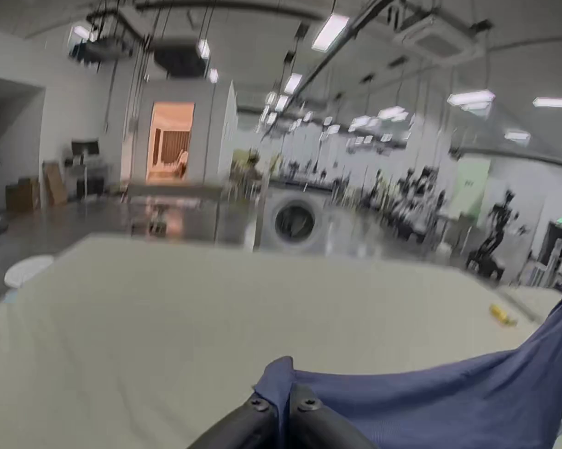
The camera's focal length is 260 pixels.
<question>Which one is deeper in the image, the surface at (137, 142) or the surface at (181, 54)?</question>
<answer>surface at (137, 142)</answer>
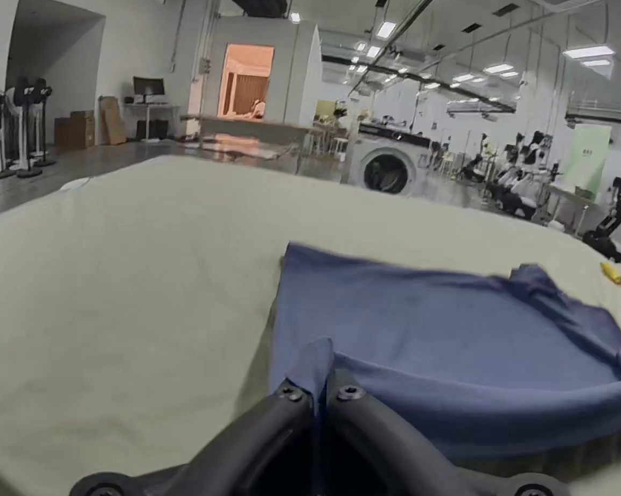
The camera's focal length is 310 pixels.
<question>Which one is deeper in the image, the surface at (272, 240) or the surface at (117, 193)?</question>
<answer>surface at (117, 193)</answer>
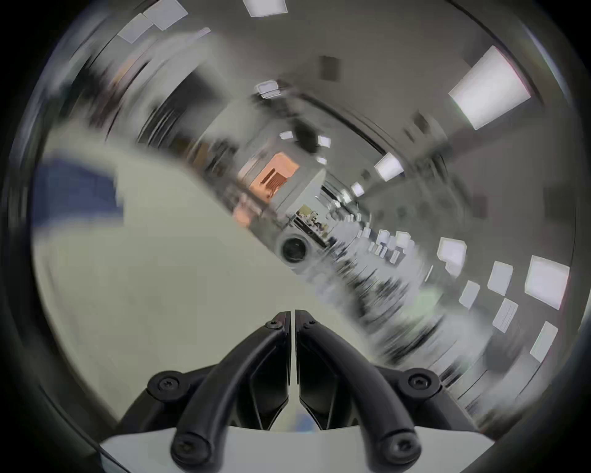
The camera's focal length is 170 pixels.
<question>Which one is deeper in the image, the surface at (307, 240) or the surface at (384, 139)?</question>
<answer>surface at (384, 139)</answer>
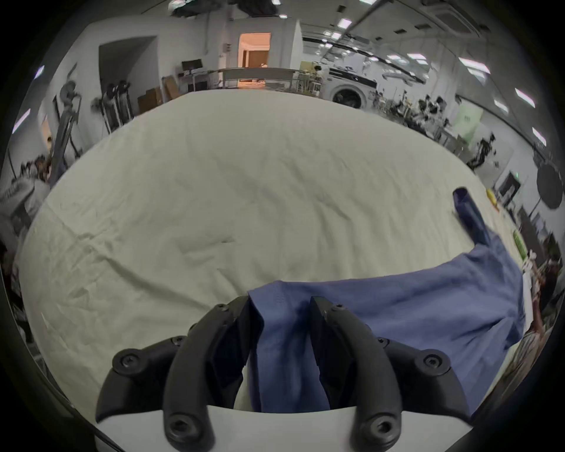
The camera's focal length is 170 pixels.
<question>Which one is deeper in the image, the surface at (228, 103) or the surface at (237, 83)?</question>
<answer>surface at (237, 83)</answer>
